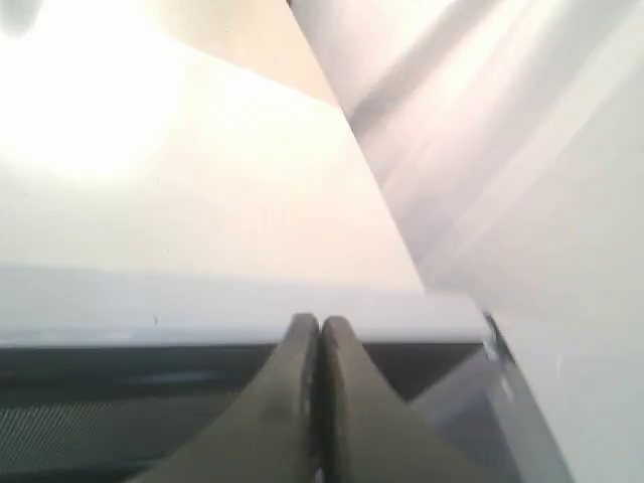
3D dist pixel (296, 334) to pixel (240, 409) (centimeters):
2.8
3D dist pixel (239, 454) to pixel (212, 436) (centimeters):
0.6
3D dist pixel (209, 464) to pixel (217, 430) (centimeters):
1.0
farther object (pixel (296, 334) | pixel (217, 430)):
pixel (296, 334)
sensor-to-pixel (364, 438) distance (centimeters):
6.9
pixel (239, 454) depth value (centimeters):
6.4
